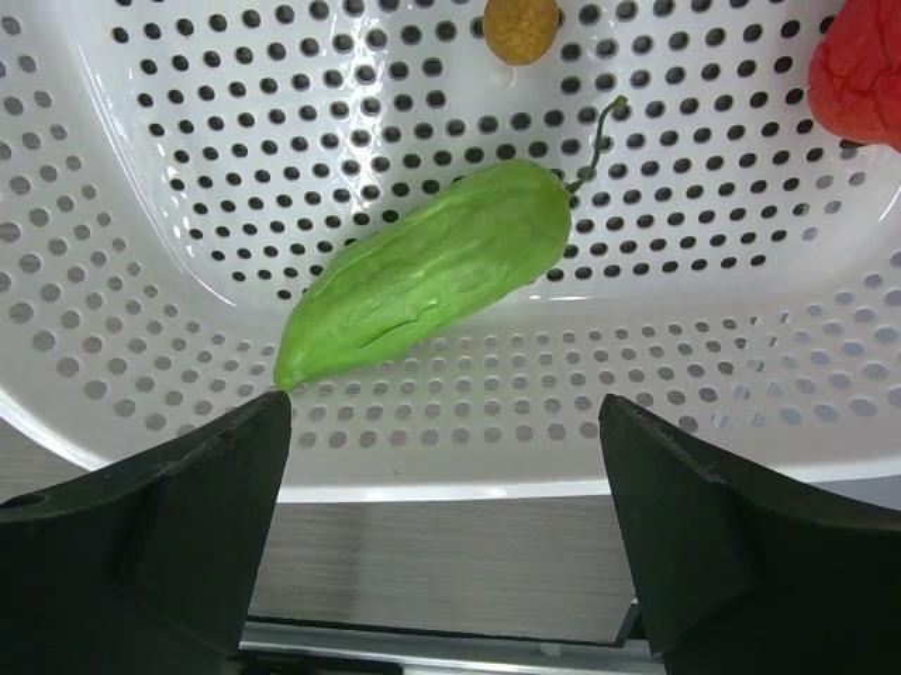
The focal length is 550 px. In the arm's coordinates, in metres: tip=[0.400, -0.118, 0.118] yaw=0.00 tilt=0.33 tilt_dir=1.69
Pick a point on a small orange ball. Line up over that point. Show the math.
Small orange ball: pixel (521, 27)
Going straight down, the gripper lands at: (450, 309)
Gap right in the image: about 0.020 m
Gap up in the image: about 0.087 m
Image right, in the arm's axes = (cos(yaw), sin(yaw)) = (cos(0.00), sin(0.00)) = (1.000, 0.000)
Image up, in the arm's axes = (-sin(yaw), cos(yaw)) = (0.000, 1.000)
Move = gap right * image right + gap up * image up = 0.020 * (1.000, 0.000) + 0.087 * (0.000, 1.000) = (0.020, 0.087) m
Goal = tip + move = (0.400, -0.118) + (0.020, 0.087) = (0.420, -0.031) m
Distance to move = sqrt(0.020^2 + 0.087^2) = 0.089 m
Lined up to begin with (within 0.02 m)? 0.089 >= 0.02, so no
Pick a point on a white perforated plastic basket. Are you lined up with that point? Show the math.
White perforated plastic basket: pixel (199, 148)
Going straight down, the gripper lands at: (450, 309)
Gap right in the image: about -0.100 m
Gap up in the image: about 0.044 m
Image right, in the arm's axes = (cos(yaw), sin(yaw)) = (cos(0.00), sin(0.00)) = (1.000, 0.000)
Image up, in the arm's axes = (-sin(yaw), cos(yaw)) = (0.000, 1.000)
Move = gap right * image right + gap up * image up = -0.100 * (1.000, 0.000) + 0.044 * (0.000, 1.000) = (-0.100, 0.044) m
Goal = tip + move = (0.400, -0.118) + (-0.100, 0.044) = (0.300, -0.074) m
Distance to move = sqrt((-0.100)^2 + 0.044^2) = 0.109 m
Lined up (within 0.02 m)? 0.109 >= 0.02, so no
